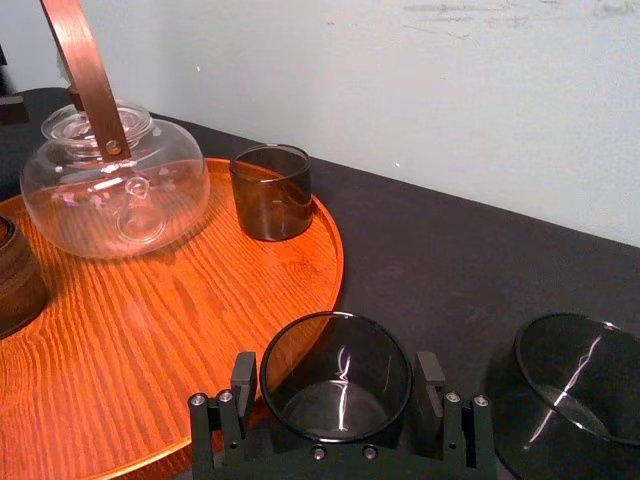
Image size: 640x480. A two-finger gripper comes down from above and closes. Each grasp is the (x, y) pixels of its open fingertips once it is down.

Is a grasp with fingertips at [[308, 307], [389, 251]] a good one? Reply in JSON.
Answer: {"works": false, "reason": "off_balance"}

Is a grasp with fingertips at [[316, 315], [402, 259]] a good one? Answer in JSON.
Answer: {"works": false, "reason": "off_balance"}

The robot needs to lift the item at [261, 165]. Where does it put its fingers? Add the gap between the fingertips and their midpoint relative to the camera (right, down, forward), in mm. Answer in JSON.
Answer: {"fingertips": [[230, 209], [315, 182]], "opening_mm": 81, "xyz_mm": [-40, -43, 333]}

